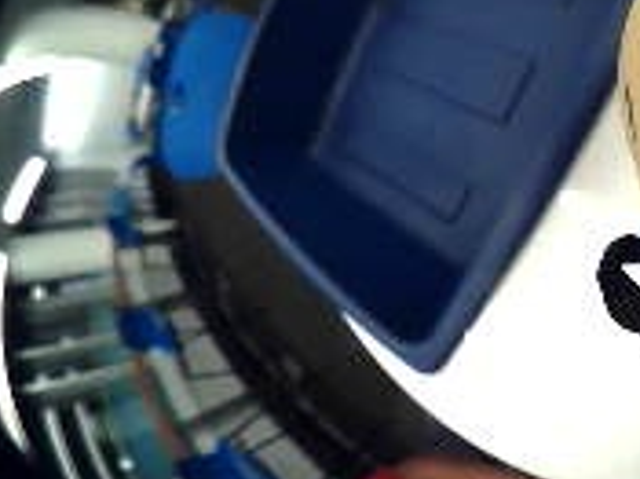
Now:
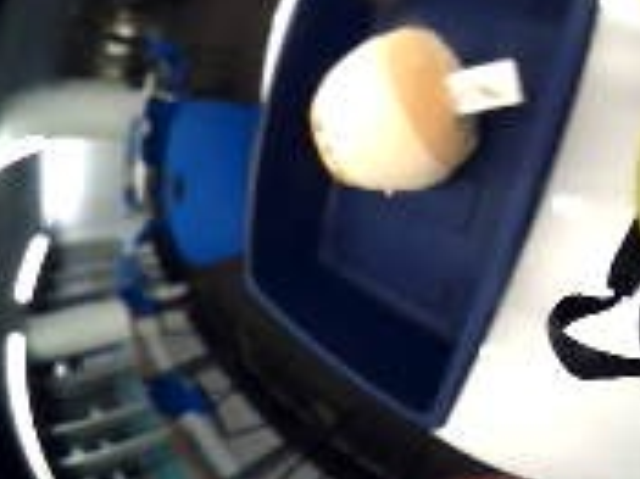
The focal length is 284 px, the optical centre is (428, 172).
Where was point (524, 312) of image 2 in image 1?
[558, 242]
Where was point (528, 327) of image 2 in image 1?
[560, 262]
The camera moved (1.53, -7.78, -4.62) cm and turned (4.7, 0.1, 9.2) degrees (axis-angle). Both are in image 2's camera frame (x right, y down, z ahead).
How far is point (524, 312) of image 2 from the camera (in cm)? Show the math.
Same point in image 1: (558, 242)
Lens distortion: too large to triangulate
Depth: about 23.6 cm
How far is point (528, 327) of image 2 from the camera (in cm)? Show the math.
Same point in image 1: (560, 262)
Lens distortion: too large to triangulate
Depth: about 23.4 cm
